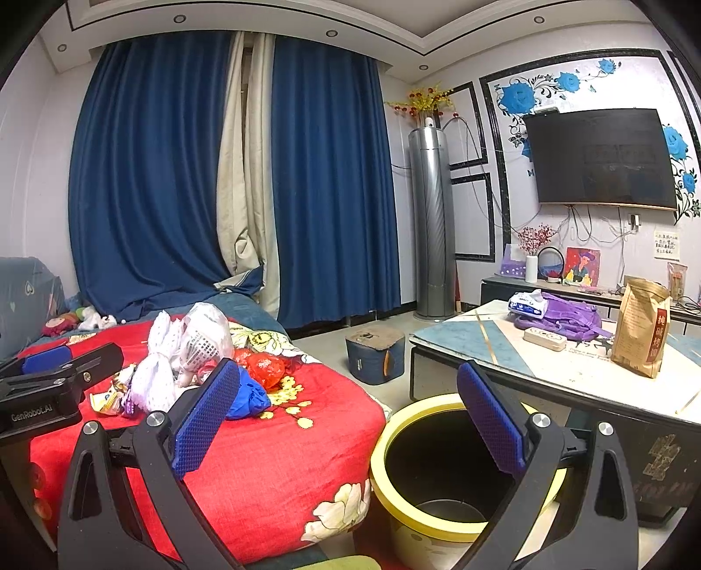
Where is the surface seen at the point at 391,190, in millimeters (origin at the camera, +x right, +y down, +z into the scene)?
(390, -888, 2320)

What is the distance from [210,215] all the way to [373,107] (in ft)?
5.712

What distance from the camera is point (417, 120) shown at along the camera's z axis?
2374 millimetres

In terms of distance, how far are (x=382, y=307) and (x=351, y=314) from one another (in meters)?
0.308

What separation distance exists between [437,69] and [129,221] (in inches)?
127.11

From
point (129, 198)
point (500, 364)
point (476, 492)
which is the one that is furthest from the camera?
point (129, 198)

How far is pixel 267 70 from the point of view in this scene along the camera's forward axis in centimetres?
158.3

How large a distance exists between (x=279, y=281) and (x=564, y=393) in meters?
1.914

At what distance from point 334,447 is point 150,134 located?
213.5 cm

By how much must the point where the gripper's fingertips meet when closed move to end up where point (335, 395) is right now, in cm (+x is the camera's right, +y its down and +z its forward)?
(-1.8, 10.3, 20.0)

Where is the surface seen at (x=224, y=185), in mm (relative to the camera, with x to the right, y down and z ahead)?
(-840, -693, 1583)

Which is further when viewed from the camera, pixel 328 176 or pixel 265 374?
pixel 328 176

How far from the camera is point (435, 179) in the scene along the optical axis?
221.8 cm

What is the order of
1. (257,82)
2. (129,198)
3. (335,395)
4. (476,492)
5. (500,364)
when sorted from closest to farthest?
(335,395) < (476,492) < (500,364) < (129,198) < (257,82)

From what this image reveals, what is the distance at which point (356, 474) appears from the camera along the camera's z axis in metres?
0.246

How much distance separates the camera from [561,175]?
1.405m

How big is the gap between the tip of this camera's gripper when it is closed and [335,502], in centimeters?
19.7

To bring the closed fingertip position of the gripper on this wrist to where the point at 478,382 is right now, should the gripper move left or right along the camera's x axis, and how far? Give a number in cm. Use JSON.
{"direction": "right", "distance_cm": 5.0}

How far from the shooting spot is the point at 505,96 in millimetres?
1642

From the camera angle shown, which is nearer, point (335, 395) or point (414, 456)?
point (335, 395)

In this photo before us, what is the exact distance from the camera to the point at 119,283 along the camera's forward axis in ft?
4.040

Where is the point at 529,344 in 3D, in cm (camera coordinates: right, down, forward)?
(59.8, 18.6, 73.3)

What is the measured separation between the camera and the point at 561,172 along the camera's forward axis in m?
1.403

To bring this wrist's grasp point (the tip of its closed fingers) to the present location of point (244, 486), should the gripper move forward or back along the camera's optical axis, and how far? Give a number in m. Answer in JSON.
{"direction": "forward", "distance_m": 0.053}

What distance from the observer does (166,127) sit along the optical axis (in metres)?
1.341

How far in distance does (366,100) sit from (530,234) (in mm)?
1867
